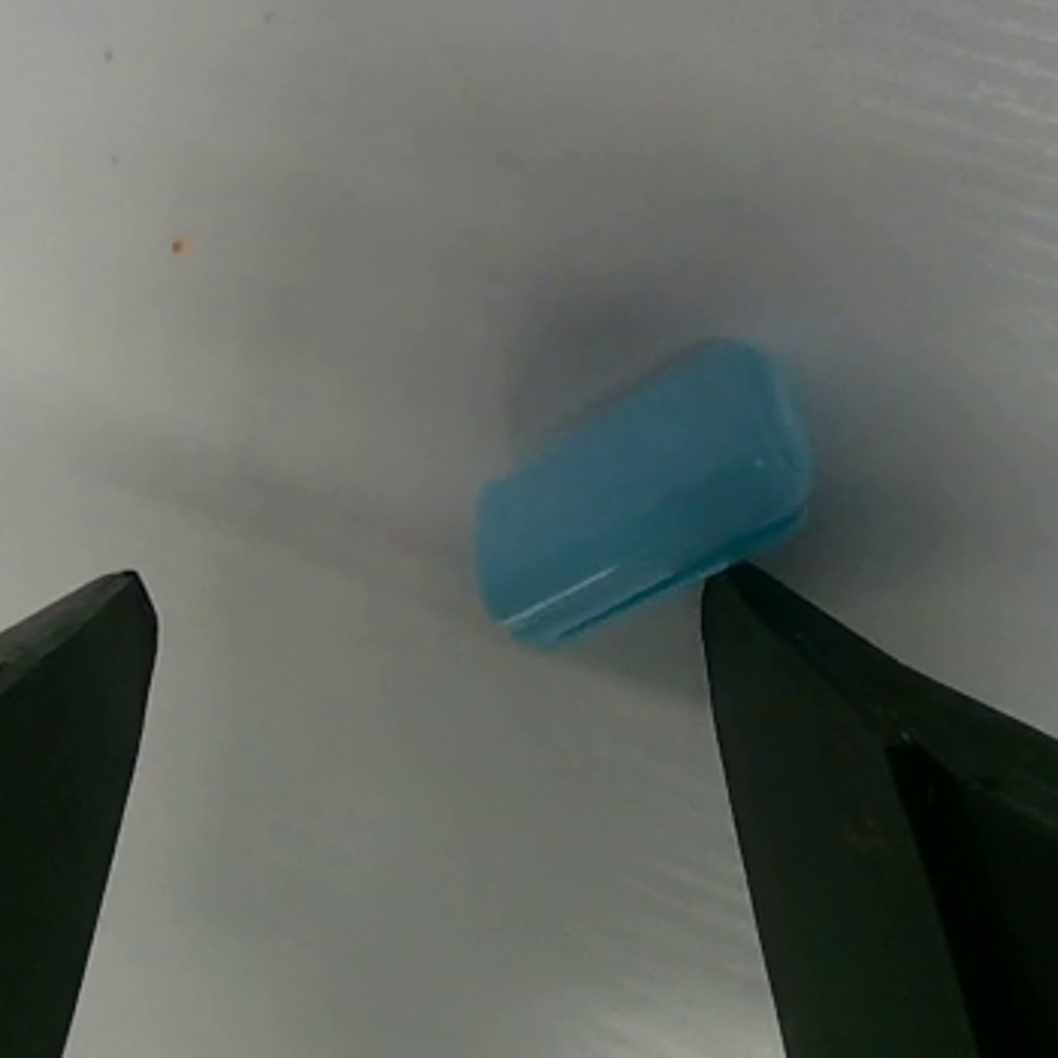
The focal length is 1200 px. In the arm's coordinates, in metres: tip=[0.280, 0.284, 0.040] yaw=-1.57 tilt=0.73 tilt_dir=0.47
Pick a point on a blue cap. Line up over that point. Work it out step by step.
Blue cap: pixel (687, 476)
Going straight down, the gripper lands at: (465, 563)
Error right in the picture: about 0.030 m
Error up in the picture: about 0.016 m
Picture right, in the arm's axes = (cos(yaw), sin(yaw)) = (cos(-1.57), sin(-1.57)) = (0.001, -1.000)
Picture up, in the arm's axes = (-sin(yaw), cos(yaw)) = (1.000, 0.001)
Move = error right * picture right + error up * picture up = 0.030 * (0.001, -1.000) + 0.016 * (1.000, 0.001) = (0.016, -0.030) m
New position = tip + move = (0.280, 0.284) + (0.016, -0.030) = (0.296, 0.254) m
Distance to move = sqrt(0.016^2 + (-0.030)^2) = 0.034 m
Already lined up (within 0.02 m)? 0.034 >= 0.02, so no
